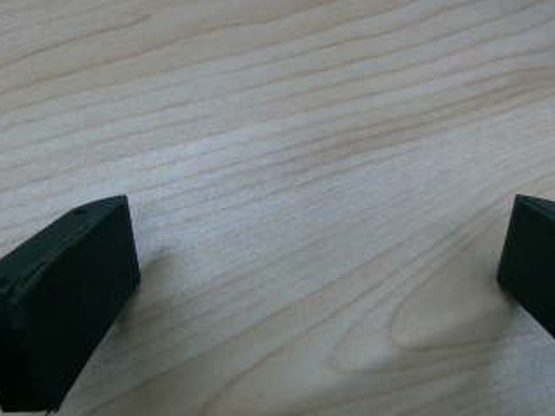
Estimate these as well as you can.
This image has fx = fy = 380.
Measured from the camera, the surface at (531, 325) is 100 millimetres away.
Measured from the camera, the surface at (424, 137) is 126 millimetres away.
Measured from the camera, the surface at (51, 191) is 120 millimetres away.
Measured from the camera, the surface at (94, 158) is 125 millimetres away.
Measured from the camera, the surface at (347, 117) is 130 millimetres away.
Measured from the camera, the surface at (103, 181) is 121 millimetres away.
